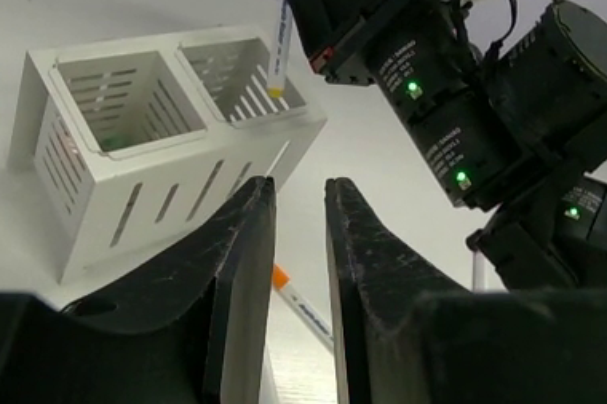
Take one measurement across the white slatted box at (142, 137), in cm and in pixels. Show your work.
True size ≈ 20.6 cm
Opposite edges: (35, 170), (306, 89)
Size in the image = √((306 − 35)² + (170 − 89)²) = 283 px
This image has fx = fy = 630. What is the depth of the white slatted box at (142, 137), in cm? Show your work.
Distance = focal length × true size ÷ size in the image = 630 × 20.6 ÷ 283 = 45.9 cm
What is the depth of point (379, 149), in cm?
67.8
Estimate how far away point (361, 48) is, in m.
0.37
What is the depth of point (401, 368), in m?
0.04
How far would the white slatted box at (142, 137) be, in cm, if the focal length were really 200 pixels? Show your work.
Distance = focal length × true size ÷ size in the image = 200 × 20.6 ÷ 283 = 14.6 cm
